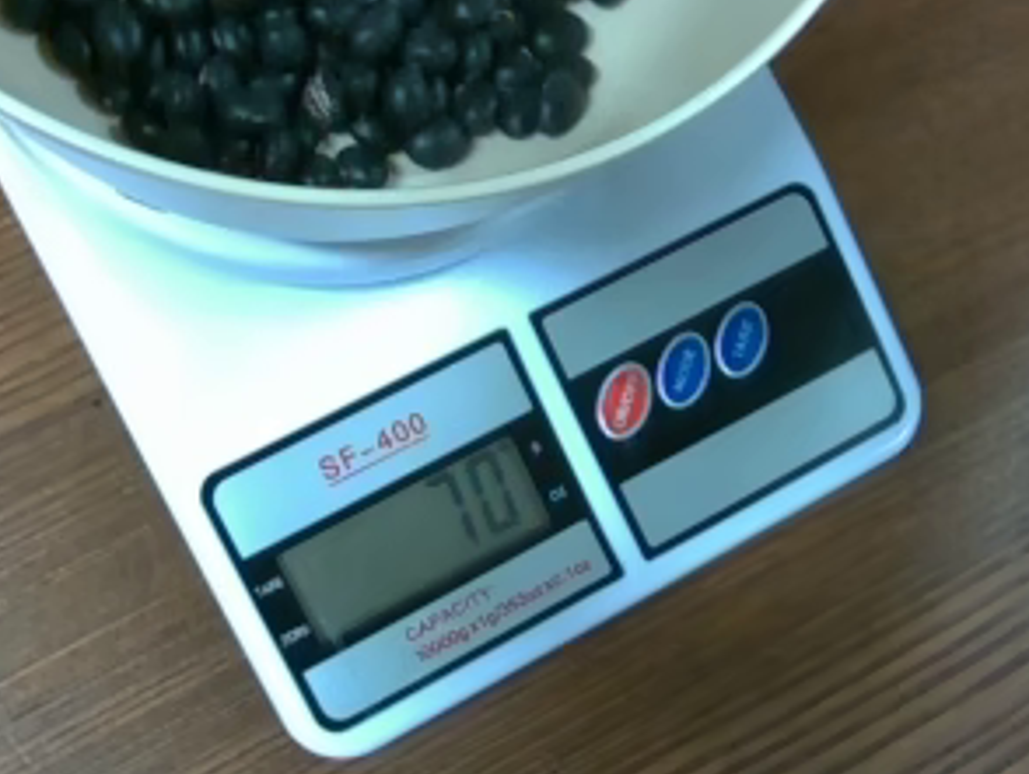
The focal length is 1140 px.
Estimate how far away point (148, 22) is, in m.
0.193
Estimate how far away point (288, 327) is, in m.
0.218
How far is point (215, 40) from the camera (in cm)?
19.4
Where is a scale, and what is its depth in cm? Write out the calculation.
Position in the image: (463, 450)
Edge pixels: (137, 439), (787, 103)
Apparent size = √((787 − 137)² + (439 − 103)²) = 732 px
Physical size ≈ 15.0 cm
Distance from the camera = focal length × physical size ÷ apparent size = 1140 × 15.0 ÷ 732 = 23.4 cm
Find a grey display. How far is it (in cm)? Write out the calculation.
Position in the image: (456, 523)
Edge pixels: (303, 604), (530, 479)
Apparent size = √((530 − 303)² + (604 − 479)²) = 259 px
Physical size ≈ 5.1 cm
Distance from the camera = focal length × physical size ÷ apparent size = 1140 × 5.1 ÷ 259 = 22.4 cm
